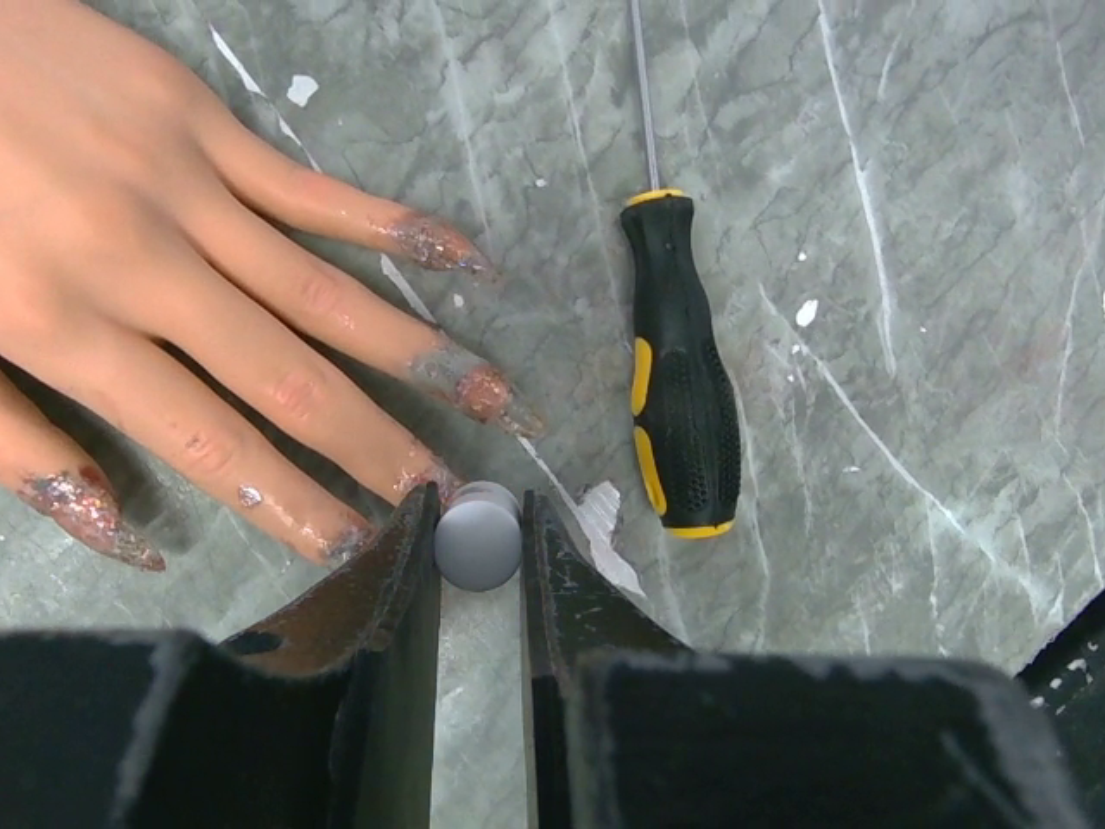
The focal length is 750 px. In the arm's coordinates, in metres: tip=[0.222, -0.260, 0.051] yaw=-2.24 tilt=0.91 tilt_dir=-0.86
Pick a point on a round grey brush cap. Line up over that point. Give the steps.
Round grey brush cap: at (479, 539)
Spot straight below the gripper: (489, 506)
Gap right in the picture ≈ -0.007 m
Gap up in the picture ≈ -0.003 m
Picture right, in the arm's axes = (cos(yaw), sin(yaw)) = (cos(-2.24), sin(-2.24)) = (-0.620, -0.784)
Picture up, in the arm's axes = (-sin(yaw), cos(yaw)) = (0.784, -0.620)
Move = gap right · picture right + gap up · picture up = -0.007 · (-0.620, -0.784) + (-0.003) · (0.784, -0.620) = (0.002, 0.007) m
New position = tip + move = (0.222, -0.260) + (0.002, 0.007) = (0.224, -0.253) m
Distance to move = √(0.002² + 0.007²) = 0.007 m
Lined up to begin with (within 0.02 m)? 0.007 < 0.02, so yes
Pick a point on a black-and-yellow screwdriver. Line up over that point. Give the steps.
Black-and-yellow screwdriver: at (679, 389)
Spot straight below the gripper: (489, 506)
Gap right in the picture ≈ 0.048 m
Gap up in the picture ≈ 0.024 m
Picture right, in the arm's axes = (cos(yaw), sin(yaw)) = (cos(-2.24), sin(-2.24)) = (-0.620, -0.784)
Picture up, in the arm's axes = (-sin(yaw), cos(yaw)) = (0.784, -0.620)
Move = gap right · picture right + gap up · picture up = 0.048 · (-0.620, -0.784) + 0.024 · (0.784, -0.620) = (-0.011, -0.053) m
New position = tip + move = (0.222, -0.260) + (-0.011, -0.053) = (0.211, -0.313) m
Distance to move = √((-0.011)² + (-0.053)²) = 0.054 m
Lined up to begin with (within 0.02 m)? 0.054 ≥ 0.02, so no
